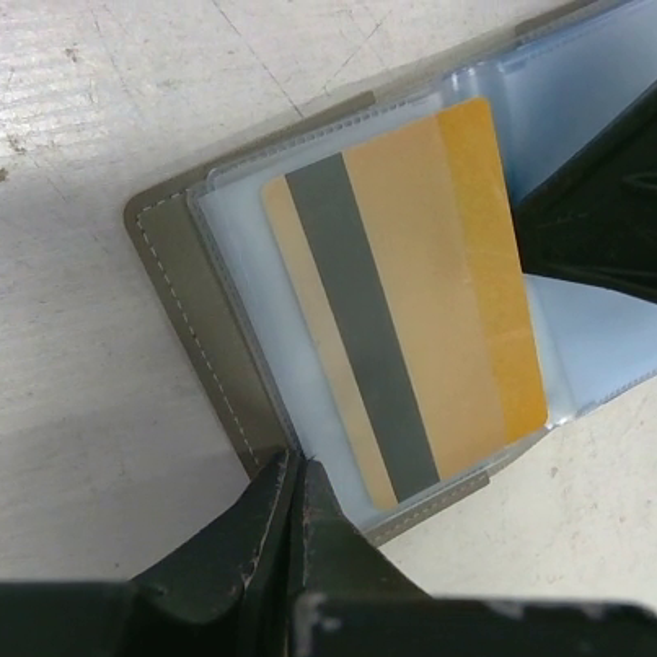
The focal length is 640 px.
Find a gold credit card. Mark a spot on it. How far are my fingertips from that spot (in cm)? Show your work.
Where the fingertips would meet: pixel (296, 472), depth ~ 14.9 cm
Gold credit card: pixel (392, 229), depth ~ 13.9 cm
Forward = object depth - fingertip depth = 13.9 - 14.9 = -1.0 cm
Right of the fingertips ~ 2.1 cm
Down from the fingertips ~ -5.4 cm
Total distance = sqrt(forward**2 + right**2 + down**2) = sqrt((-1.0)**2 + 2.1**2 + (-5.4)**2) = 5.9 cm
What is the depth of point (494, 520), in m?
0.19
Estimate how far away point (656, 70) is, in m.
0.16
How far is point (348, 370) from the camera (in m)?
0.15
